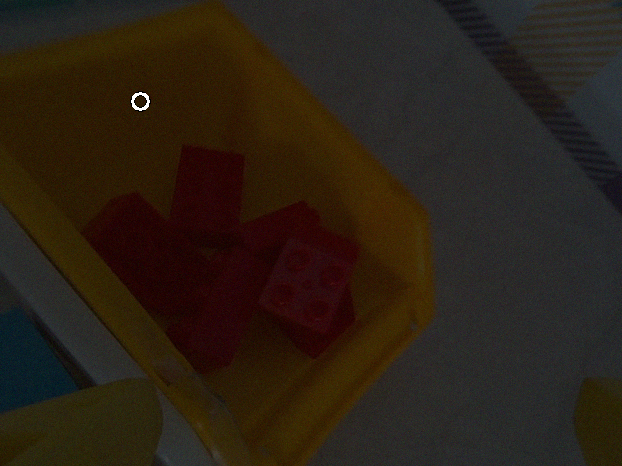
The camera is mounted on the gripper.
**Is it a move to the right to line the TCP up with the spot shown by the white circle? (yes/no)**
No.

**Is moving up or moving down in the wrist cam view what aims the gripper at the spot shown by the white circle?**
Up.

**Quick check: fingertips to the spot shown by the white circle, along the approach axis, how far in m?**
0.130 m.

